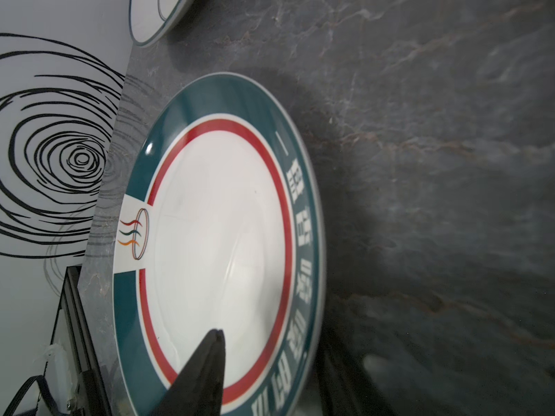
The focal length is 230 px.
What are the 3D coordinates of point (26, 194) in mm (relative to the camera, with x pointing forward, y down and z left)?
(340, -19, 384)

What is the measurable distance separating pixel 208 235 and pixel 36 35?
39.9 centimetres

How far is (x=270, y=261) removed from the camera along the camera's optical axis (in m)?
0.112

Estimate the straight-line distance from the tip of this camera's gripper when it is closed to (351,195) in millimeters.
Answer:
65

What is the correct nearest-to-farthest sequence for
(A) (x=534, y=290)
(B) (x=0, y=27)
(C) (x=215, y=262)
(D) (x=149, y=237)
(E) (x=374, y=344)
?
1. (A) (x=534, y=290)
2. (E) (x=374, y=344)
3. (C) (x=215, y=262)
4. (D) (x=149, y=237)
5. (B) (x=0, y=27)

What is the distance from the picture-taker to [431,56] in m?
0.086

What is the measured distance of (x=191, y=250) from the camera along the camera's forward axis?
154 mm

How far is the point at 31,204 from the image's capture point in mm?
347

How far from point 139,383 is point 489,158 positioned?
0.217 m

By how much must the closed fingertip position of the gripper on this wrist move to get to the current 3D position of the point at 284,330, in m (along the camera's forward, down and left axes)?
(0.004, -0.002, -0.007)

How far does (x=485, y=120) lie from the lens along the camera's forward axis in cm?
7.5

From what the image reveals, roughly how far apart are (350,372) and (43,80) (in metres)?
0.484

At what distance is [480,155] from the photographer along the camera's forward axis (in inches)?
2.95

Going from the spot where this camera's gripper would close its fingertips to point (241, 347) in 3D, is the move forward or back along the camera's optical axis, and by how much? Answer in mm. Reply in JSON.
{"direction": "forward", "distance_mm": 24}

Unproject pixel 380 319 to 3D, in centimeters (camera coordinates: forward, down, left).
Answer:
(8.7, 3.8, -3.7)

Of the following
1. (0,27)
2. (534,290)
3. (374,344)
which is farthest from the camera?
(0,27)

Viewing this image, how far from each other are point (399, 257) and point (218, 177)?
0.342ft

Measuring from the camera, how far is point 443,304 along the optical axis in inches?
3.00

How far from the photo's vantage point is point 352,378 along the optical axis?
67 millimetres

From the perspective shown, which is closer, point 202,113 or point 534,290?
point 534,290

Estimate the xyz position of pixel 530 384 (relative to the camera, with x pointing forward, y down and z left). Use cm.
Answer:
(6.3, 4.3, -6.6)

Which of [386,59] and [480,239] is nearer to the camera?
[480,239]

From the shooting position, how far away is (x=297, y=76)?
125 mm

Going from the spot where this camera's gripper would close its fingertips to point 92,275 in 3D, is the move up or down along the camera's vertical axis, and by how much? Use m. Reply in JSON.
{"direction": "down", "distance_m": 0.039}

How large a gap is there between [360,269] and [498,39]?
0.083m

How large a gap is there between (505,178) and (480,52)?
0.130 feet

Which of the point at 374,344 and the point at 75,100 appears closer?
the point at 374,344
